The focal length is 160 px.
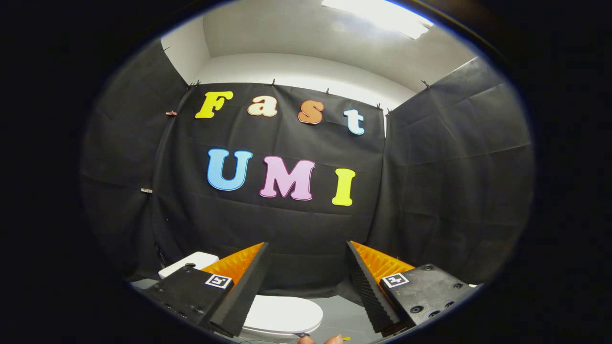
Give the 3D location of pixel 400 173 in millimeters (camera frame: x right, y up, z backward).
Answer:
(665, 45, -1016)

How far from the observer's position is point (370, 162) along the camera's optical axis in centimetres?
119.0

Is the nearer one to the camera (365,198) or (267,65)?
(365,198)

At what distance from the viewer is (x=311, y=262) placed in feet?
3.174

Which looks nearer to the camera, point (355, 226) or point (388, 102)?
point (355, 226)

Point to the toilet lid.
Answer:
(282, 314)

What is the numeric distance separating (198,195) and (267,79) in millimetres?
1287

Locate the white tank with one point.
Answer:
[192, 259]

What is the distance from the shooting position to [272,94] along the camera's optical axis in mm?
1088

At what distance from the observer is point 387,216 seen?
103.6cm

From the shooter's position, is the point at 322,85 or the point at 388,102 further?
the point at 388,102

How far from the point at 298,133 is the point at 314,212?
2.134 ft

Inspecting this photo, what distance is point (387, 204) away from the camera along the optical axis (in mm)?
1067

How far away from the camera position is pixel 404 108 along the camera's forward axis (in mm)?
1042

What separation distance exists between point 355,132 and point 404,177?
0.570 metres

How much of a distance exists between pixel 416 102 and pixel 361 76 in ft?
3.607

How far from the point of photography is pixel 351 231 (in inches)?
42.09

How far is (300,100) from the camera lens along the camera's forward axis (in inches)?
44.70

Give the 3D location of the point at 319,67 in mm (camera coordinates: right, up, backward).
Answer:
(118, 1550, -1429)
